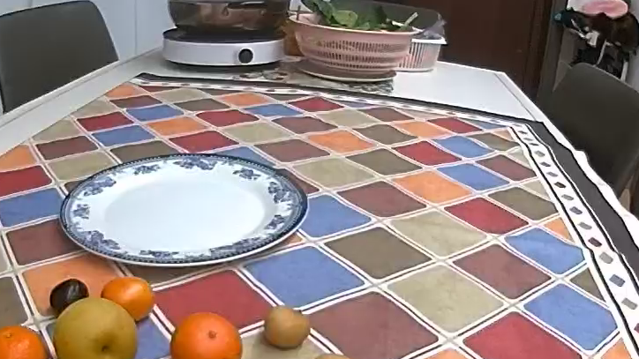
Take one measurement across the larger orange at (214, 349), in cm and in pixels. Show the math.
Real size ≈ 4.1 cm
Endpoints: (169, 349), (243, 349)
Size in the image = 243 - 169 = 74 px
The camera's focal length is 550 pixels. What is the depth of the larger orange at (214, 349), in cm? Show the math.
Depth = focal length * real size / size in the image = 550 * 4.1 / 74 = 30.5 cm
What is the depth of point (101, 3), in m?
1.80
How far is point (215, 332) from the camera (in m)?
0.30
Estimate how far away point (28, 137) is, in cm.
66.4
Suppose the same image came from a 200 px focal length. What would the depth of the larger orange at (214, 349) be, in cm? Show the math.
Depth = focal length * real size / size in the image = 200 * 4.1 / 74 = 11.1 cm
